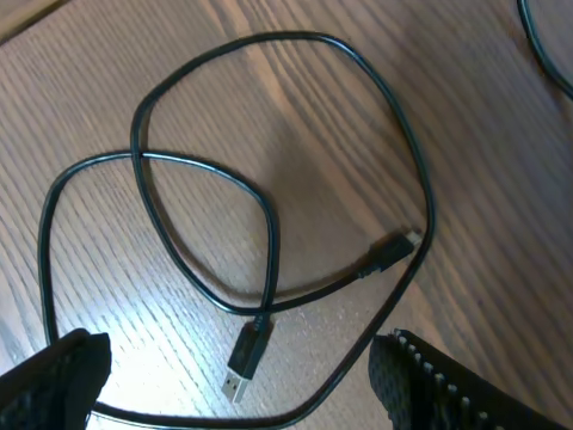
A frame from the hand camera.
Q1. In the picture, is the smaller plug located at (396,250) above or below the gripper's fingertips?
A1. Above.

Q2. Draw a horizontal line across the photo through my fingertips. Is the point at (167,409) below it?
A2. Yes.

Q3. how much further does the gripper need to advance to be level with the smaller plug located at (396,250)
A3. Around 4.0 in.

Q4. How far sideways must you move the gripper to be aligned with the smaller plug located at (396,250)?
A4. Right 3.2 in.

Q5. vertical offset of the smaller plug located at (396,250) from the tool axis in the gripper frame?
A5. Down 1.3 in.

